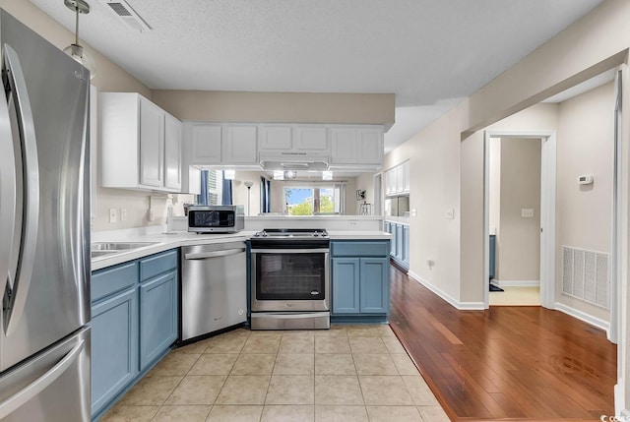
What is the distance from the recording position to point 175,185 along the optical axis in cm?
305

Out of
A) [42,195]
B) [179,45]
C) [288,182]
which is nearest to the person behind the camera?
[42,195]

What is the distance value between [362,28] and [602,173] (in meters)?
2.86

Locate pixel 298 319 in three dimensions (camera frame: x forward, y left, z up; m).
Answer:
(2.84, 0.16, -1.08)

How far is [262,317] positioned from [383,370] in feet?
4.12

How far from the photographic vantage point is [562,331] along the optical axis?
2.78m

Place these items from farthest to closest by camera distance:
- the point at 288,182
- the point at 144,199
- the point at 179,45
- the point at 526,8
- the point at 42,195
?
the point at 288,182 > the point at 144,199 > the point at 179,45 > the point at 526,8 > the point at 42,195

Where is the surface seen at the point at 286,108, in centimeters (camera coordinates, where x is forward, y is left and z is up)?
(326, 32, 117)

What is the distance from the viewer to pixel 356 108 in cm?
328

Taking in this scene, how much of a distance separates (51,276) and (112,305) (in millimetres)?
771

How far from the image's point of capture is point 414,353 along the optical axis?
237cm

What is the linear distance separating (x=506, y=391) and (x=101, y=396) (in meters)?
2.48

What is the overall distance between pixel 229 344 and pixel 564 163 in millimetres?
4109

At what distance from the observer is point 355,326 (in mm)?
2938

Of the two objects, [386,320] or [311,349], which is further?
[386,320]

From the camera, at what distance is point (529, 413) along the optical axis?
66.0 inches

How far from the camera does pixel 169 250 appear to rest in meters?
2.33

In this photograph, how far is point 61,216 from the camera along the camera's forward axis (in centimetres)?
105

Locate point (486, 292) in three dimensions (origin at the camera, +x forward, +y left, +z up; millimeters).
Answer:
(3375, -2028, -965)

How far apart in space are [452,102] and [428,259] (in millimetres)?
2193

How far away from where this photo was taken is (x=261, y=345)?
2520 mm

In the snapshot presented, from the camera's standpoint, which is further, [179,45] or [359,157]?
[359,157]

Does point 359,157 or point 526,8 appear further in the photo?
point 359,157
